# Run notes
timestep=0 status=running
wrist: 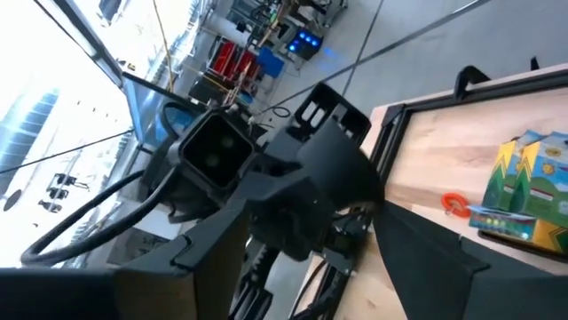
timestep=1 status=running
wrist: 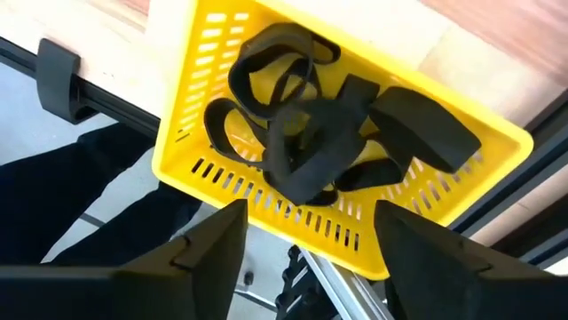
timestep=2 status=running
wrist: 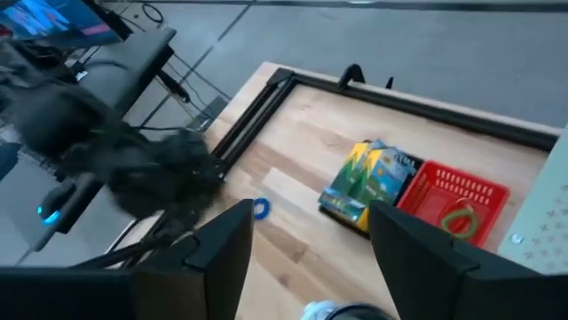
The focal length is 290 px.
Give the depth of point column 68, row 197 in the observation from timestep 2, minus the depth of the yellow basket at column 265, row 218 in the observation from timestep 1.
26.4in
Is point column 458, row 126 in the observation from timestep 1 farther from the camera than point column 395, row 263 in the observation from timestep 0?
Yes
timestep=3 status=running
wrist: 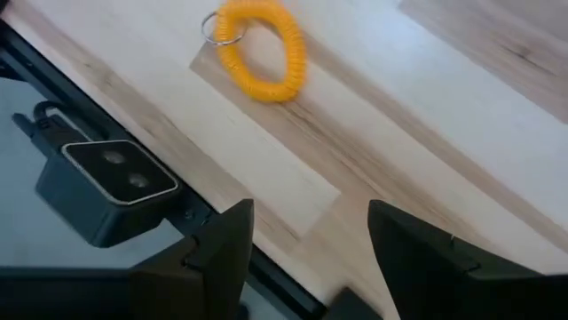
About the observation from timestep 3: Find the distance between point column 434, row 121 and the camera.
5.5in
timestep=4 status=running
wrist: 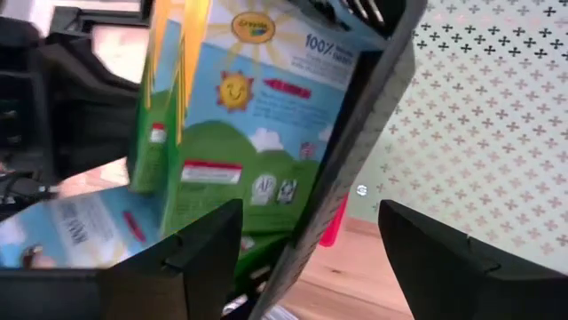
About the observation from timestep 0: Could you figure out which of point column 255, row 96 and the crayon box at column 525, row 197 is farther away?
Point column 255, row 96
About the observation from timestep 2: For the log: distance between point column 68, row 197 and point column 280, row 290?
28.7in
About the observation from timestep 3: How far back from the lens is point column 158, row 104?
6.8in
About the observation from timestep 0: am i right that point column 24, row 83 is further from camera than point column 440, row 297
Yes
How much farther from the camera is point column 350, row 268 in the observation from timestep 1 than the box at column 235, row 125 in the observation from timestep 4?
2.7in
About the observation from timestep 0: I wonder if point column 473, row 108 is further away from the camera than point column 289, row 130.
Yes
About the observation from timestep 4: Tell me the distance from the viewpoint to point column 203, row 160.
4.2in
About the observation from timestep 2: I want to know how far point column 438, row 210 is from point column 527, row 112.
49.0in
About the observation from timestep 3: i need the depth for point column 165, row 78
6.7in
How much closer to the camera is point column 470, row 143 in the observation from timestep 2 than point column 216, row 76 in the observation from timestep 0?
175.6in
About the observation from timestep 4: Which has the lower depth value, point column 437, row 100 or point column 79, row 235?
Point column 79, row 235
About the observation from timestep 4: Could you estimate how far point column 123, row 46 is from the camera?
19.9in
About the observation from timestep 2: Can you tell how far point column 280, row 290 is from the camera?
19.7in
